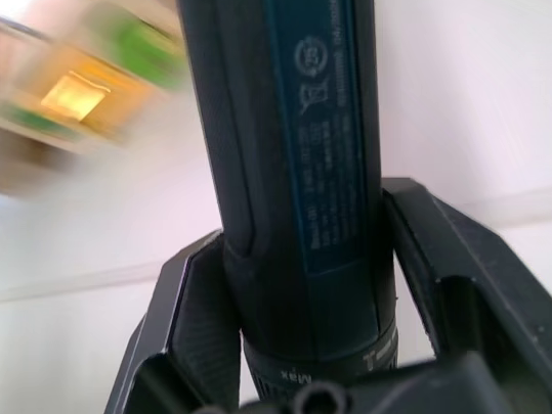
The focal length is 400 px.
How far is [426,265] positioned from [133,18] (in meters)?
0.35

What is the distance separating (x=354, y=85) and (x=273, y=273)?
3.4 centimetres

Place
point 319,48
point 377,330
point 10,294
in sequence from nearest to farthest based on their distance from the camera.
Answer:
1. point 319,48
2. point 377,330
3. point 10,294

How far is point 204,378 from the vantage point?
6.7cm

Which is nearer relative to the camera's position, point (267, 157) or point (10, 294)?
point (267, 157)

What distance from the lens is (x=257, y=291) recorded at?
0.07 meters

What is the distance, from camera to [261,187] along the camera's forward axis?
64 millimetres

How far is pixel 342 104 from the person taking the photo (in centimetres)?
6.2

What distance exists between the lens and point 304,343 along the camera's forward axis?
0.08 m

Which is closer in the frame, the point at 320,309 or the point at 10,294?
the point at 320,309

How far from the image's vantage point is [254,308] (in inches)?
3.01

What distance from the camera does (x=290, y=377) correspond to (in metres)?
0.08

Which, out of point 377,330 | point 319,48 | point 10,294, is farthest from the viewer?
point 10,294

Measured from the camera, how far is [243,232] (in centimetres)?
7.0

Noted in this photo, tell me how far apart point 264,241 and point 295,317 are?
0.054 ft

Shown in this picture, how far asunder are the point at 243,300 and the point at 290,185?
0.03 metres

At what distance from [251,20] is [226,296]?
0.05 m

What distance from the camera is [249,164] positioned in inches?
2.49

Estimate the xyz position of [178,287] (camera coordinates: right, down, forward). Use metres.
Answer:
(-0.017, 0.014, 0.071)

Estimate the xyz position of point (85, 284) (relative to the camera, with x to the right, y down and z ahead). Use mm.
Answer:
(-162, 66, 337)

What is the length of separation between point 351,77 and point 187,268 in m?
0.04

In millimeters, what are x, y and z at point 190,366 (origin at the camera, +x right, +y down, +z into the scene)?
(-14, 25, 64)
